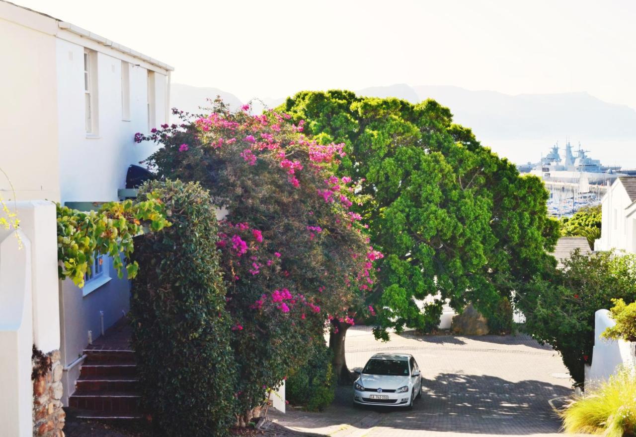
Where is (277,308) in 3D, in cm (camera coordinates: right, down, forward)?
(-73, 162, 1280)

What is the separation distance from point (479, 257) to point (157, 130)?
11372 millimetres

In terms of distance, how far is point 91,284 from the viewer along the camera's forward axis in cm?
1410

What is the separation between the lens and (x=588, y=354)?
2073 cm

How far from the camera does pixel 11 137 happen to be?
479 inches

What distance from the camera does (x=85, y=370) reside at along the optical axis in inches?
507

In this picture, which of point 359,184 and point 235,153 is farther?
point 359,184

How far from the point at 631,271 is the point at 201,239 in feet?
48.5

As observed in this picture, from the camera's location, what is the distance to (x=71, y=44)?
1331 cm

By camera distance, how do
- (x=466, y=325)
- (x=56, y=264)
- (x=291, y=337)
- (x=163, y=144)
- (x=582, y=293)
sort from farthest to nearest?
(x=466, y=325) > (x=582, y=293) > (x=163, y=144) > (x=291, y=337) > (x=56, y=264)

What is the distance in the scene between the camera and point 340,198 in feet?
57.3

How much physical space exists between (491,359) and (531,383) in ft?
15.0

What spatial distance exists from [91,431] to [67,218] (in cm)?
386

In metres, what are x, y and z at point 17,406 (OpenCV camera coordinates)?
(-3.08, 1.93, 7.30)

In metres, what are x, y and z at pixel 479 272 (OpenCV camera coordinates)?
(5.30, 1.76, 23.38)

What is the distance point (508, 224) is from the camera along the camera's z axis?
78.0 ft

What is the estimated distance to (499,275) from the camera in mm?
23188

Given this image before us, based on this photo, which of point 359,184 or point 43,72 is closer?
point 43,72

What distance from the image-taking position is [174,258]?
1071cm

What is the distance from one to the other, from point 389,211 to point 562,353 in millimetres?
6814

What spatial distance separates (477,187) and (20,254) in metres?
18.4

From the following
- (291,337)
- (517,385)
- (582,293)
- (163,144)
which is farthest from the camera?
(517,385)
